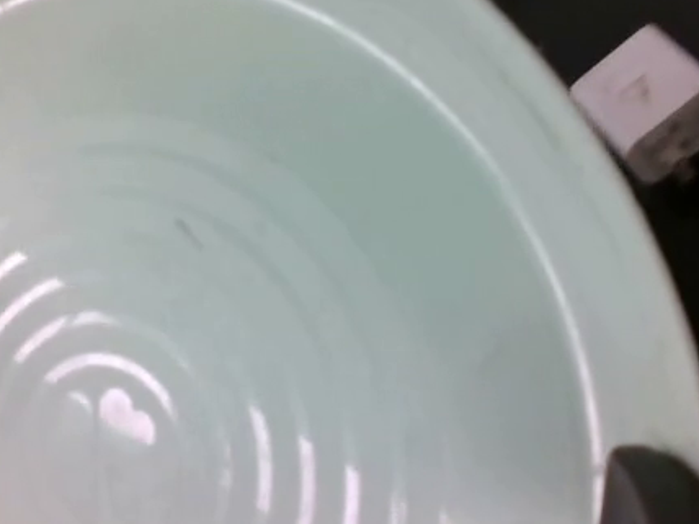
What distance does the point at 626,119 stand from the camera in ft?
1.430

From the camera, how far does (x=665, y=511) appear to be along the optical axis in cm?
10.1

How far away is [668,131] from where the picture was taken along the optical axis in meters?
0.432

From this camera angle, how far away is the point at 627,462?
0.113 meters
